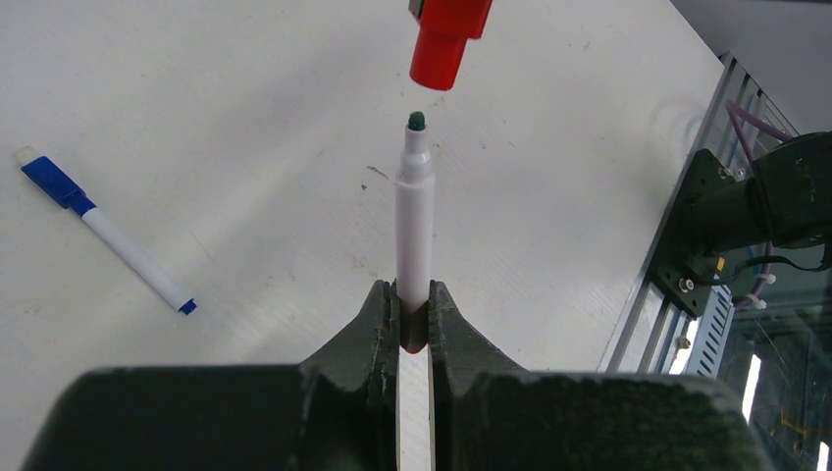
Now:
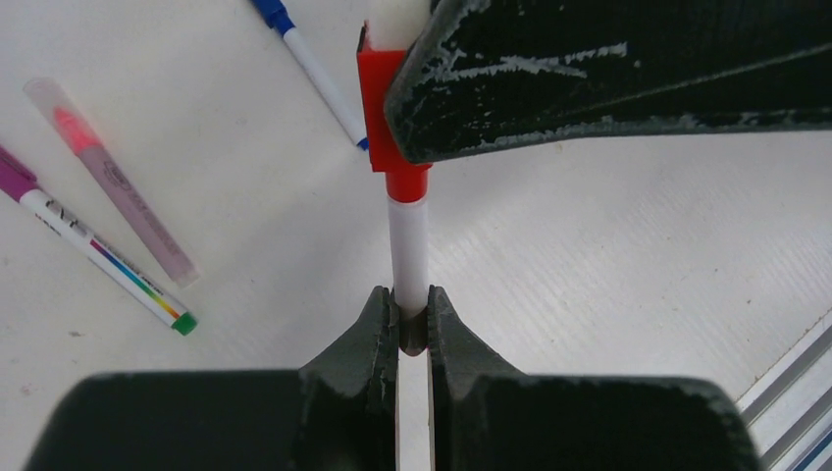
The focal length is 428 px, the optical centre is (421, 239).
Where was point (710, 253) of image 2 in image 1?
[511, 337]
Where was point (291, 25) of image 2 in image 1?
[91, 205]
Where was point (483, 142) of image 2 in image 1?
moved
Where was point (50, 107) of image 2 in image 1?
out of view
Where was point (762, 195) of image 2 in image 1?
[536, 282]
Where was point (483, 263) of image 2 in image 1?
hidden
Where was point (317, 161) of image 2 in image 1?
[134, 335]
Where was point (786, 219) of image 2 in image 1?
[556, 297]
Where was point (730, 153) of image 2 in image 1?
[506, 255]
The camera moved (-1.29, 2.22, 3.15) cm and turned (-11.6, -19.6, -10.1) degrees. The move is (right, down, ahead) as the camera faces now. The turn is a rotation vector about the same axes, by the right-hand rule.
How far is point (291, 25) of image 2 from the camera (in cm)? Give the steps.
Same point in image 1: (91, 205)
Lens distortion: small
Corrected for the turn = (91, 205) rotated by (11.6, 19.6, 10.1) degrees = (288, 89)
Shift in y = 89 - 25 = 64 px
Pixels from centre = 89 - 239 = -150 px
Depth = (focal length × move down - pixels from centre × move ahead) / shift = (428 × 2.22 - (-150) × 3.15) / 64 = (950.16 - (-472.5)) / 64 = 1422.66 / 64 = 22.2 cm
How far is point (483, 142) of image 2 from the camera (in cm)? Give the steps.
Same point in image 1: it moved, so can't triangulate
Estimated depth ≈ 6.7 cm
